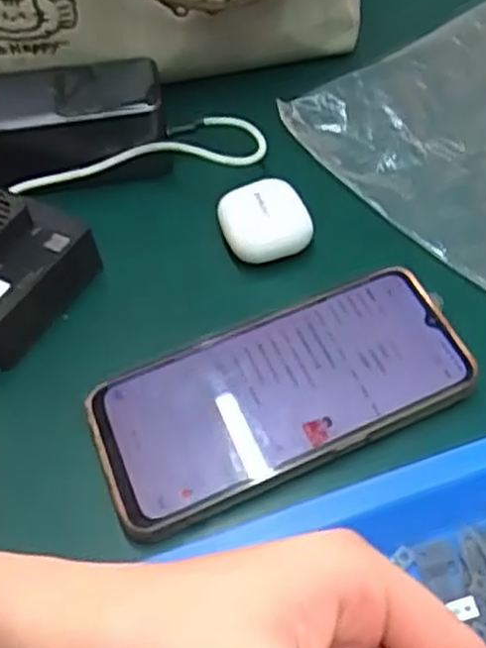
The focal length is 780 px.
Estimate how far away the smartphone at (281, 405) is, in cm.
35.2
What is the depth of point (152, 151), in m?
0.434
